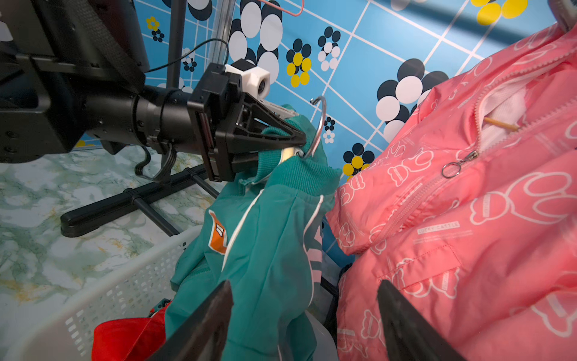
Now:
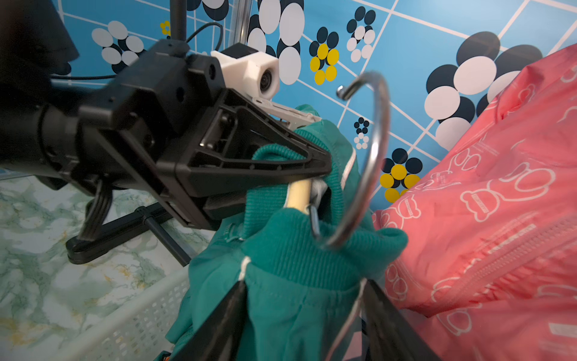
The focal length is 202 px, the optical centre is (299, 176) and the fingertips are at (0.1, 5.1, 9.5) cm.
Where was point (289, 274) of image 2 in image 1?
[289, 184]
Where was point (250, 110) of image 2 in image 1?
[258, 106]
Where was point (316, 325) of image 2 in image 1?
[302, 206]
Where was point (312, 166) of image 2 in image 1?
[295, 139]
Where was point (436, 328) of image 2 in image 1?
[369, 255]
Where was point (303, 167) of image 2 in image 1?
[290, 140]
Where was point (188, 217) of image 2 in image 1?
[219, 171]
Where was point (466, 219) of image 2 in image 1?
[390, 185]
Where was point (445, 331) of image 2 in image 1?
[374, 255]
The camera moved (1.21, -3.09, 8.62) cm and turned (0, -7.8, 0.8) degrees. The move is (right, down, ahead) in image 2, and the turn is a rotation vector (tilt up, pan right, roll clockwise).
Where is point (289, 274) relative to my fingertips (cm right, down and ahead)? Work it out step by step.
In image 1: (289, 184)
Lens distortion: small
Corrected for the turn = (289, 184) rotated by (0, 7.8, -0.8) degrees = (317, 184)
Shift in y = 184 − 274 = -90 px
Pixels from centre = 184 − 176 = 8 px
Depth = (focal length × move down − pixels from centre × move ahead) / shift = (202 × (-3.09) − 8 × 8.62) / (-90) = (-624.18 − 68.96) / (-90) = -693.14 / (-90) = 7.7 cm
Right of the camera ≈ -0.4 cm
Down from the camera ≈ 3.5 cm
From the fingertips = (right, down, depth) − fingertips = (-0.4, 3.5, 7.7) − (0.1, 5.1, 9.5) = (-0.5, -1.6, -1.8) cm
Is that point where the fingertips would close? no
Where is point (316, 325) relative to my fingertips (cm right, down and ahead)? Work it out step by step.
In image 1: (302, 206)
Lens distortion: small
Corrected for the turn = (302, 206) rotated by (0, 7.8, -0.8) degrees = (330, 206)
Shift in y = 206 − 325 = -119 px
Pixels from centre = 206 − 176 = 30 px
Depth = (focal length × move down − pixels from centre × move ahead) / shift = (202 × (-3.09) − 30 × 8.62) / (-119) = (-624.18 − 258.6) / (-119) = -882.78 / (-119) = 7.4 cm
Right of the camera ≈ 0.6 cm
Down from the camera ≈ 5.1 cm
From the fingertips = (right, down, depth) − fingertips = (0.6, 5.1, 7.4) − (0.1, 5.1, 9.5) = (0.5, 0.0, -2.1) cm
Is that point where the fingertips would close? yes
